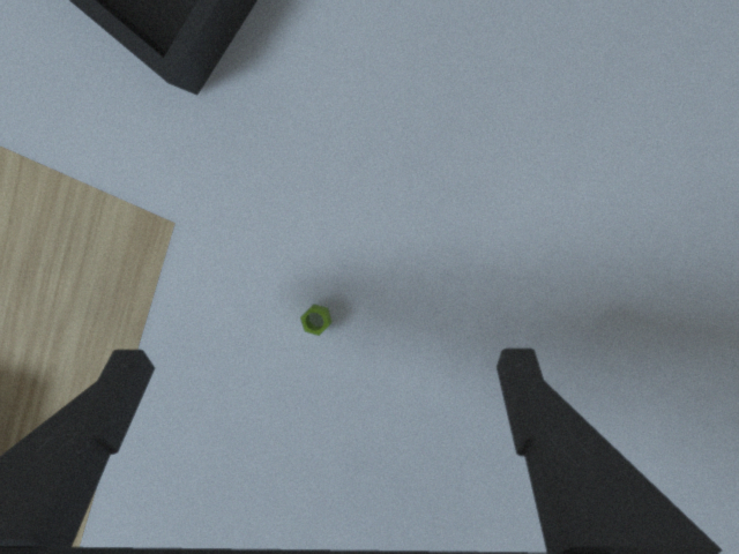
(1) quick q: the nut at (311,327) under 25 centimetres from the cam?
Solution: yep
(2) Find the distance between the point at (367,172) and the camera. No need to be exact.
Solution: 14 centimetres
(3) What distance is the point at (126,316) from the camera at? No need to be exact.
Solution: 17 centimetres
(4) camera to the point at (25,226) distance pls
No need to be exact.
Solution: 17 centimetres
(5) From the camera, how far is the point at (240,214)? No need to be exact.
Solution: 15 centimetres
